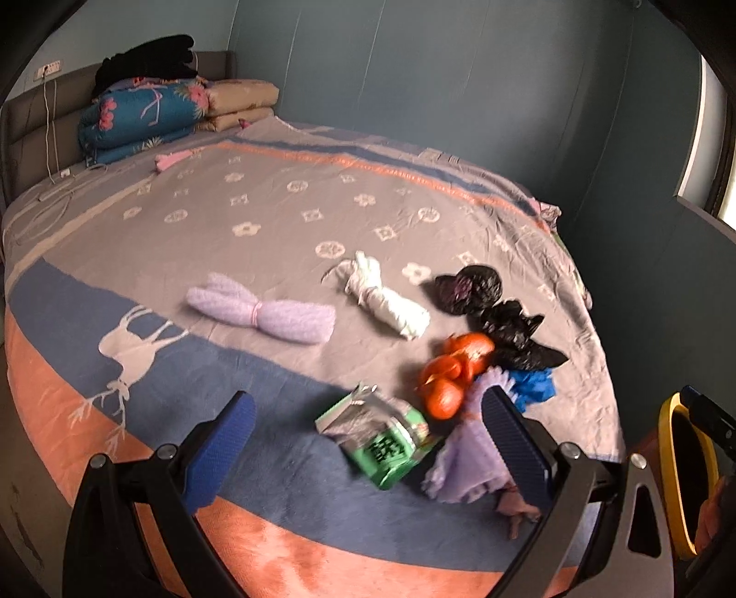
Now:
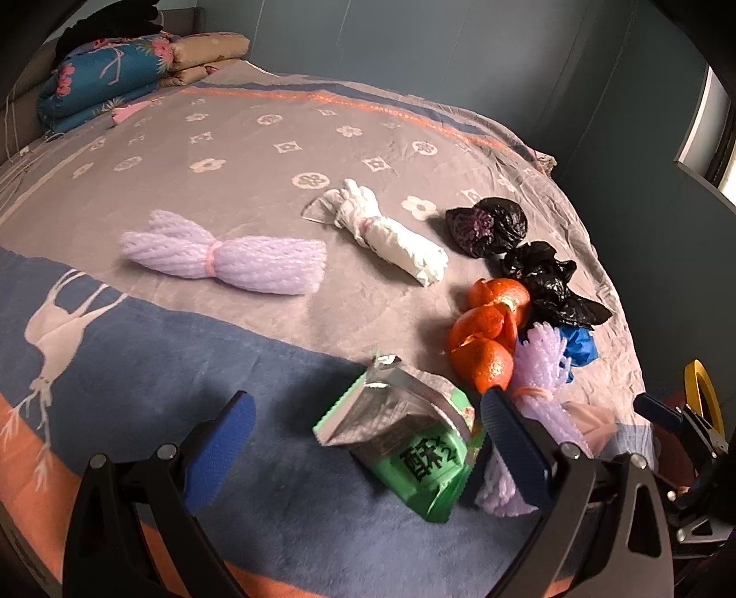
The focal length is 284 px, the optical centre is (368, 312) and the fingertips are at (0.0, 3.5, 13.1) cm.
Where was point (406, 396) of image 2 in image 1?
[373, 409]
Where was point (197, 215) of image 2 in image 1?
[240, 275]
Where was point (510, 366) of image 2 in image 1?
[458, 398]
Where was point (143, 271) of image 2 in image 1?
[201, 316]
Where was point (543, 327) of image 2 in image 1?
[493, 371]
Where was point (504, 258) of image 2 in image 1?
[481, 315]
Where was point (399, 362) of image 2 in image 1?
[376, 390]
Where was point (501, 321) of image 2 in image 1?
[455, 366]
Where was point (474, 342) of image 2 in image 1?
[433, 381]
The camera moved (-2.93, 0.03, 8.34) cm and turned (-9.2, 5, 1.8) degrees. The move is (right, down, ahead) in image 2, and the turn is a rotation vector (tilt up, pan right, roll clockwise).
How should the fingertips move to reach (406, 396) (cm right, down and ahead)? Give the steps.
Match in image 1: (373, 409)
Lens distortion: small
Corrected for the turn = (373, 409) rotated by (9.2, -5, -1.8) degrees = (351, 361)
Disparity in x = 351 − 406 = -55 px
Pixels from centre = 351 − 368 = -17 px
Depth = (focal length × move right − pixels from centre × move ahead) ÷ disparity = (284 × (-2.93) − (-17) × 8.34) ÷ (-55) = (-832.12 − (-141.78)) ÷ (-55) = -690.34 ÷ (-55) = 12.6 cm
Right of the camera = (x − centre x) × depth ÷ focal length = (406 − 368) × 12.6 ÷ 284 = 1.7 cm
Down from the camera = (y − centre y) × depth ÷ focal length = (396 − 312) × 12.6 ÷ 284 = 3.7 cm
From the fingertips = (right, down, depth) − fingertips = (1.7, 3.7, 12.6) − (0.0, 3.5, 13.1) = (1.7, 0.2, -0.5) cm
Between the fingers? yes
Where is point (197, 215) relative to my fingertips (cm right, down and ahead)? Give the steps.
Match in image 1: (240, 275)
Lens distortion: too large to triangulate
Estimated depth ≈ 23.1 cm
Right of the camera ≈ -16.9 cm
Down from the camera ≈ -9.7 cm
From the fingertips = (right, down, depth) − fingertips = (-16.9, -9.7, 23.1) − (0.0, 3.5, 13.1) = (-16.9, -13.2, 10.0) cm
Between the fingers? no
